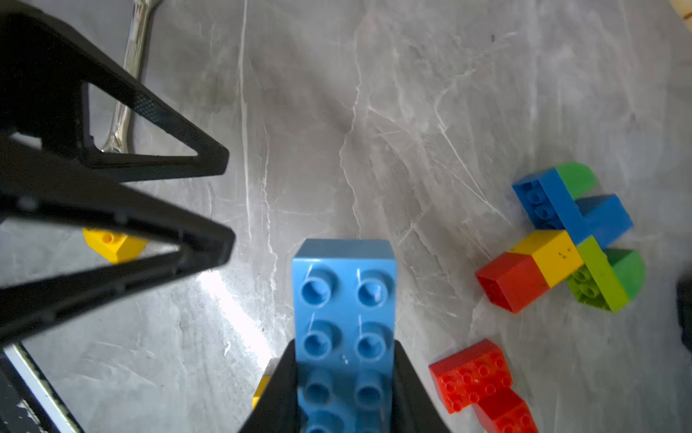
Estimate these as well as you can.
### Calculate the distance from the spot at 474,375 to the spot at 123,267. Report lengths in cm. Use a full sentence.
A straight line from the spot at 474,375 to the spot at 123,267 would be 25.7 cm long.

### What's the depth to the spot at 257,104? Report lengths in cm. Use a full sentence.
Judging by eye, the spot at 257,104 is 23.0 cm from the camera.

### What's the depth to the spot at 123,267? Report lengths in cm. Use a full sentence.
Along the camera's viewing axis, the spot at 123,267 is 7.6 cm out.

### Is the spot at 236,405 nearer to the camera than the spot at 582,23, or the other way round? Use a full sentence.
Comparing how far the spot at 582,23 and the spot at 236,405 are from the camera, the nearer is the spot at 236,405.

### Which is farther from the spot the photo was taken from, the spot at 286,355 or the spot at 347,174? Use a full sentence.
Between the spot at 286,355 and the spot at 347,174, the more distant from the lens is the spot at 347,174.

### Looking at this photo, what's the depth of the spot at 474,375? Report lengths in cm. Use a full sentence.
The spot at 474,375 sits 21.3 cm from the camera.

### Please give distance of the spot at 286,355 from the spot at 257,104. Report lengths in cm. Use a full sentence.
The distance from the spot at 286,355 to the spot at 257,104 is 21.3 cm.

